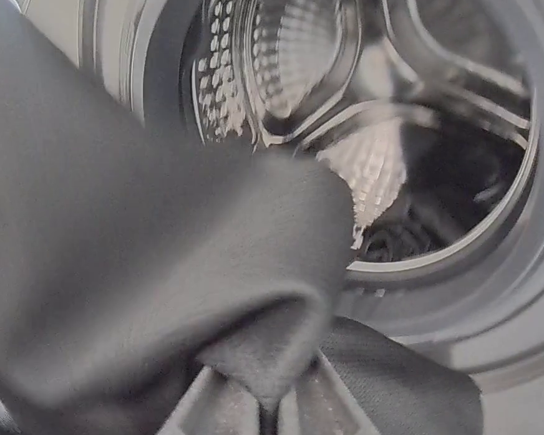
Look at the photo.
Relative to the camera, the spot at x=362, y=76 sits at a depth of 41.0cm.
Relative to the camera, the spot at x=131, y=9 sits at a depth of 19.9cm.
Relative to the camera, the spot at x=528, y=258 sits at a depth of 15.5cm.
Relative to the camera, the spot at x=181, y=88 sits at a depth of 28.2cm.
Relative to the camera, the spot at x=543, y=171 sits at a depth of 12.8cm.
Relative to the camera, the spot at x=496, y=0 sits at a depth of 9.8cm.
